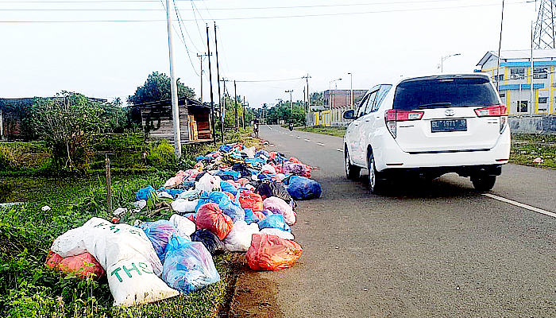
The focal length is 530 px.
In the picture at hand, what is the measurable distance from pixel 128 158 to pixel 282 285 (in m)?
21.9

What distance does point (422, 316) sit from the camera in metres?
3.98

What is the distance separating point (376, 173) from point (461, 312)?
5.55 meters

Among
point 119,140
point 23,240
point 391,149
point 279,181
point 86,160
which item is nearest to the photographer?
point 23,240

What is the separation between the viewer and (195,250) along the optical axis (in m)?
4.87

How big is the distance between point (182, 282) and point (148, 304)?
1.36ft

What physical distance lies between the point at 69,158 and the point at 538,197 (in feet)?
55.7

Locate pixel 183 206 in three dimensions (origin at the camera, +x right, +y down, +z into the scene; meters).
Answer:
(-1.29, 0.65, 7.25)

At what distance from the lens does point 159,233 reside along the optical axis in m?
5.29

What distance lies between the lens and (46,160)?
71.1 ft

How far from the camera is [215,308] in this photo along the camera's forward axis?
4.17m

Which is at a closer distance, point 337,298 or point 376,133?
point 337,298

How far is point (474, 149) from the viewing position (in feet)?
28.3

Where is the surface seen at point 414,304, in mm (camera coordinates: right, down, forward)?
(1085, 1154, 4227)

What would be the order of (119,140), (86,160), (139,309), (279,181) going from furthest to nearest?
(119,140) > (86,160) > (279,181) > (139,309)

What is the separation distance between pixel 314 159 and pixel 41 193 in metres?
8.81

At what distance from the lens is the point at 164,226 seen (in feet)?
17.9

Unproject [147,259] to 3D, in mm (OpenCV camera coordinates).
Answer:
(-1126, 866, 4574)

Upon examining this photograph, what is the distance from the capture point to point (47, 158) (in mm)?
22016

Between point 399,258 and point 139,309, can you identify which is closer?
point 139,309

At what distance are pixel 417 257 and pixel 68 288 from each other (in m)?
3.40

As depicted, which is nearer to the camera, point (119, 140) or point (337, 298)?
point (337, 298)

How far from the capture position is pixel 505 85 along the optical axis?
64.1m
